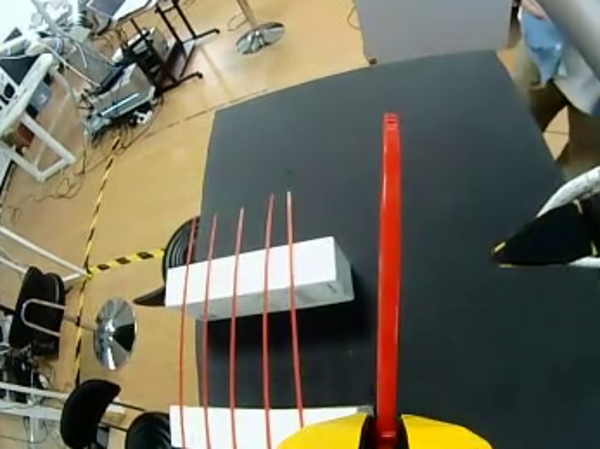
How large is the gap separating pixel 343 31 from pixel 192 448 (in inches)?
92.73

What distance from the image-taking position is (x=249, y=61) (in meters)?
2.320

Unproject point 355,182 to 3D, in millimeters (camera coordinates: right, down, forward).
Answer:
(98, -76, 650)

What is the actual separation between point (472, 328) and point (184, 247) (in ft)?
3.217

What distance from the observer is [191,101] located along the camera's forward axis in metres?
2.336

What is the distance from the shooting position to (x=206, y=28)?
112.36 inches

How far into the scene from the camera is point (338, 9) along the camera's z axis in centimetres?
231.4

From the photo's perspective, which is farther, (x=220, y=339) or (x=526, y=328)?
(x=220, y=339)

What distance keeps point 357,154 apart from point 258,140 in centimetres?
23.1

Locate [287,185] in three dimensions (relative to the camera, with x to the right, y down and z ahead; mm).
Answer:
(-24, -74, 699)

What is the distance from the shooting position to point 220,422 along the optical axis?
1.413 ft

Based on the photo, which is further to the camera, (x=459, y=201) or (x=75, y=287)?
(x=75, y=287)

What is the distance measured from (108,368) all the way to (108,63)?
2.160 m

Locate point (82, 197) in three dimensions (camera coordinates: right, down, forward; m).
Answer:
(-1.642, -0.232, 2.373)

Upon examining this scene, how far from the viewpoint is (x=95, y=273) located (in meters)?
1.964

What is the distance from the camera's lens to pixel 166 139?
223.8cm

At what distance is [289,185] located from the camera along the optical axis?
69.7 cm

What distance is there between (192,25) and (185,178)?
1.956m

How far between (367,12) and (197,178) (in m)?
1.212

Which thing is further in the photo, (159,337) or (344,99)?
(159,337)

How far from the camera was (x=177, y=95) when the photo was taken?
2.446m

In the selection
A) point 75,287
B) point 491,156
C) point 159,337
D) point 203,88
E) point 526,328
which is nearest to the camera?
point 526,328

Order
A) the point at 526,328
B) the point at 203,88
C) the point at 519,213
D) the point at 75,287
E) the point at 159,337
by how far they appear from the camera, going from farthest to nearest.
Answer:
1. the point at 203,88
2. the point at 75,287
3. the point at 159,337
4. the point at 519,213
5. the point at 526,328
